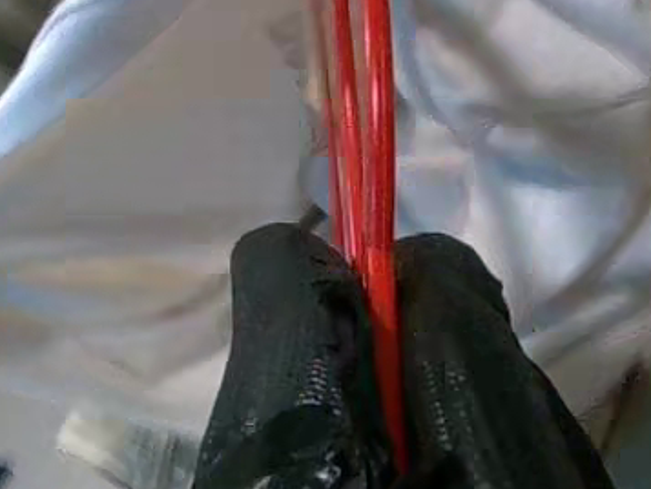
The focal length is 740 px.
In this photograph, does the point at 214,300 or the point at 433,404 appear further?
the point at 214,300

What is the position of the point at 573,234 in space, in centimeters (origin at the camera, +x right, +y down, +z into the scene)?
(6.0, -0.3, 18.1)

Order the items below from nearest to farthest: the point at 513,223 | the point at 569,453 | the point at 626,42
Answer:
the point at 569,453
the point at 626,42
the point at 513,223

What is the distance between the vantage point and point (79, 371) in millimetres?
240

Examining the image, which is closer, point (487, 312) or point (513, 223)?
point (487, 312)

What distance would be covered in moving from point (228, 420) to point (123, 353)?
0.187 meters

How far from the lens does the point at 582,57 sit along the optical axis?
0.145m

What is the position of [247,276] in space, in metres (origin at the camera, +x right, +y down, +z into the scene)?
(-0.009, 0.003, 0.082)

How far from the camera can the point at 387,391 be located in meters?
0.071

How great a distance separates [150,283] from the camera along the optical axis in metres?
0.234

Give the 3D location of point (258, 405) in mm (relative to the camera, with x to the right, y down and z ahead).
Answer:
(-6, 14, 64)

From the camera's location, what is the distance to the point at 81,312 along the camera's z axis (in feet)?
0.761

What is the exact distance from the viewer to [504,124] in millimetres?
164

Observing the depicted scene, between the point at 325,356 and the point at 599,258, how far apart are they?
5.33 inches

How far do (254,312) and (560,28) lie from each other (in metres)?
0.098

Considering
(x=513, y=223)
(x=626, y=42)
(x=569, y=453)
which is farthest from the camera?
(x=513, y=223)

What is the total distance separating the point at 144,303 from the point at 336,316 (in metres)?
0.176

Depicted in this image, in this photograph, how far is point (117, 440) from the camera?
382 mm

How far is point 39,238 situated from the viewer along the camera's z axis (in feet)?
0.672

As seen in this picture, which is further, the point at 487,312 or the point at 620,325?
the point at 620,325

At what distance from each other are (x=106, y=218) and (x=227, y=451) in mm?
159

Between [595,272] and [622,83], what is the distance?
60 mm

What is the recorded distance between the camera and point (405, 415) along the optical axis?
69mm
